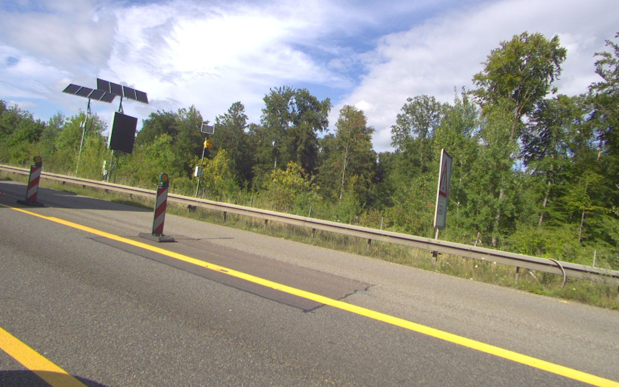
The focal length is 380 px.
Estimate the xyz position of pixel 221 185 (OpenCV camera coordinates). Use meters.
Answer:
(-6.85, -0.62, 29.83)

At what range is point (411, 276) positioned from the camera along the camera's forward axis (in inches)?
329

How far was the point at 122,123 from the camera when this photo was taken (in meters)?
22.0

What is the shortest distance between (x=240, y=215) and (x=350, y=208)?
1031cm

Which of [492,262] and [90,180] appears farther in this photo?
[90,180]

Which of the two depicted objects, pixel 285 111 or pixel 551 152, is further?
pixel 285 111

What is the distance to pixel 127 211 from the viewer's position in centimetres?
1400

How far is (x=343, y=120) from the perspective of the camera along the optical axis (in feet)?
219

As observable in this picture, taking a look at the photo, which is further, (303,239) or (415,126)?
(415,126)

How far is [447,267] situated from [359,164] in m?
56.1

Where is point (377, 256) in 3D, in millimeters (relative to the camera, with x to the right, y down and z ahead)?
(1943, 1744, 10899)

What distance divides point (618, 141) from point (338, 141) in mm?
38239

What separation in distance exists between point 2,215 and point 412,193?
2057 cm

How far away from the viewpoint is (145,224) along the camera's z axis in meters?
11.1

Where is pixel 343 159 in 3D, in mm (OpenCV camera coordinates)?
(5857, -5717, 65997)

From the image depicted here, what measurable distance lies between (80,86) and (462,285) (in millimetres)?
26113

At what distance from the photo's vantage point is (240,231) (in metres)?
12.4

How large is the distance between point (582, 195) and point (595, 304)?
154 ft

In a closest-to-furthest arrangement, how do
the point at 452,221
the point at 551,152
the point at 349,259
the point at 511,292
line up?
the point at 511,292 < the point at 349,259 < the point at 452,221 < the point at 551,152

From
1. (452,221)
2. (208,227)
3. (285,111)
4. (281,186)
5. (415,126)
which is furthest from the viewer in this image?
(285,111)

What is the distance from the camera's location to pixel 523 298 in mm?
7522

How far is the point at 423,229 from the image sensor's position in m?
23.1

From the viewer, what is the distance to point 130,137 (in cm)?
2242
